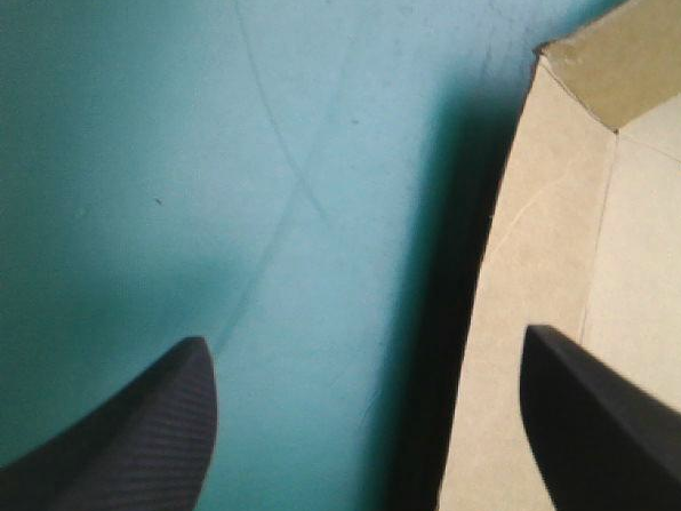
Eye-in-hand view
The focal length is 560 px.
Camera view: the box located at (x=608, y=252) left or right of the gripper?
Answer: right
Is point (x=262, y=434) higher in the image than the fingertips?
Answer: no
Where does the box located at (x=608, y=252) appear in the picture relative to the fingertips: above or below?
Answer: above
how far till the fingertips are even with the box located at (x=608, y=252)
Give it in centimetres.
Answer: 18.2 cm
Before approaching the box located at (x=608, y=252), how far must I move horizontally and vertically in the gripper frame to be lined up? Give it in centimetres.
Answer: 13.4 cm to the right / 5.2 cm down
